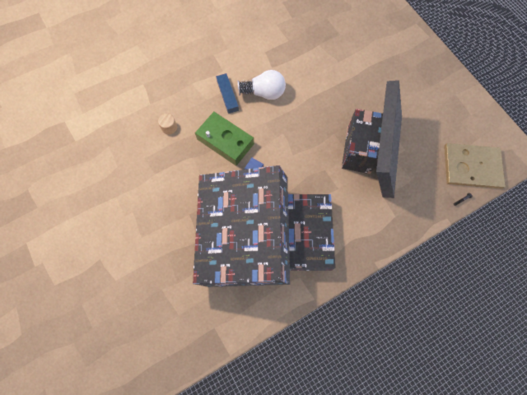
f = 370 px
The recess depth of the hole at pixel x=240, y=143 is 0.9 cm.
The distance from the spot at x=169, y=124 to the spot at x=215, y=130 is 7.5 cm.
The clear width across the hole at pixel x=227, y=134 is 1.8 cm.
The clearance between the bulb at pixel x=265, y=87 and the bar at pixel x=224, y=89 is 0.7 cm.
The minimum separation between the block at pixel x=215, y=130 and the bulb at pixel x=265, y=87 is 4.9 cm.
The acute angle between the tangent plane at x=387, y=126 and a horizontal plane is 22°.
